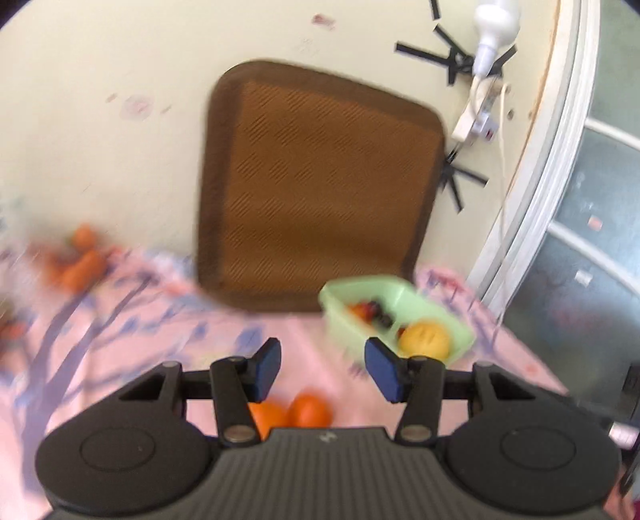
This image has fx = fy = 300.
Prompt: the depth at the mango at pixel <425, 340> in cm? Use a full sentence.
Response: Seen from the camera, the mango at pixel <425, 340> lies at a depth of 32.7 centimeters.

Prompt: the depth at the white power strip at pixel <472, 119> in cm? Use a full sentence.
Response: Seen from the camera, the white power strip at pixel <472, 119> lies at a depth of 41.7 centimeters.

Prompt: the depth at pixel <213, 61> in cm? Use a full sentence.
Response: Seen from the camera, pixel <213, 61> lies at a depth of 27.4 centimeters.

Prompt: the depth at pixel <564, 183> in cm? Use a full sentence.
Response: Seen from the camera, pixel <564, 183> lies at a depth of 49.4 centimeters.

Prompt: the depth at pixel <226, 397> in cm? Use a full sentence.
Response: Seen from the camera, pixel <226, 397> lies at a depth of 7.5 centimeters.

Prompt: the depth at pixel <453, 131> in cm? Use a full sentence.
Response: Seen from the camera, pixel <453, 131> lies at a depth of 45.3 centimeters.

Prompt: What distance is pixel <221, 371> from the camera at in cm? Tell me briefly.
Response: The picture puts pixel <221, 371> at a depth of 9.1 centimeters.

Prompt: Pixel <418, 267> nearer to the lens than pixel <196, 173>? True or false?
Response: False.

